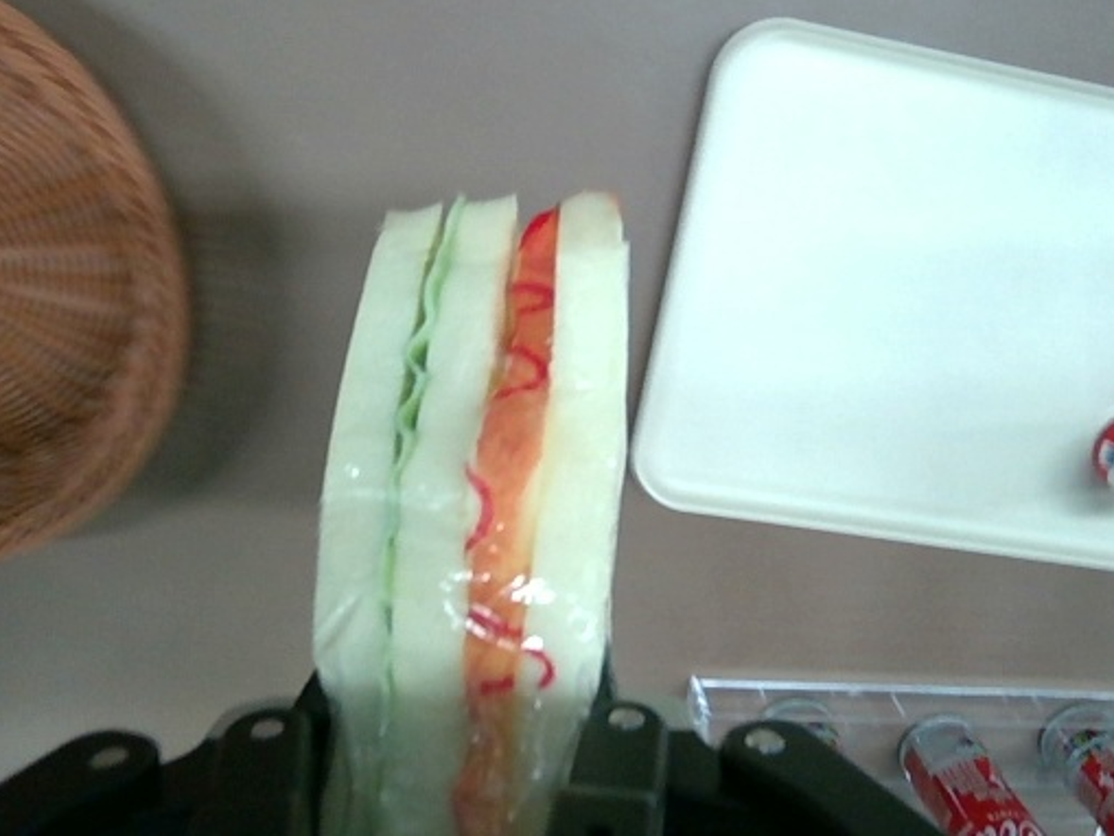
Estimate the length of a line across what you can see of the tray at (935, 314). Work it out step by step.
Physical size ≈ 27.0 cm
Edge pixels: (949, 548), (1016, 72)
Size in the image = sqrt((1016 - 949)^2 + (548 - 72)^2) = 481 px
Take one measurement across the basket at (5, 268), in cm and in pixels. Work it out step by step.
Physical size ≈ 24.3 cm
Edge pixels: (35, 25), (35, 539)
Size in the image = 539 - 25 = 514 px
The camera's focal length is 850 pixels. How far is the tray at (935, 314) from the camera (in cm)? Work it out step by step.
Depth = focal length * physical size / size in the image = 850 * 27.0 / 481 = 47.7 cm
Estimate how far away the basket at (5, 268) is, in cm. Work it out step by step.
Depth = focal length * physical size / size in the image = 850 * 24.3 / 514 = 40.2 cm
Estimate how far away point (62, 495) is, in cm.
41.3
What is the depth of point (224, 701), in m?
0.499
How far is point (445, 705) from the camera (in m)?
0.126
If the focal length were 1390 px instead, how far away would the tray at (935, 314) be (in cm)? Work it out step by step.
Depth = focal length * physical size / size in the image = 1390 * 27.0 / 481 = 78.0 cm
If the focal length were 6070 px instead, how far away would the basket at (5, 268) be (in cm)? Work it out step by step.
Depth = focal length * physical size / size in the image = 6070 * 24.3 / 514 = 287.0 cm
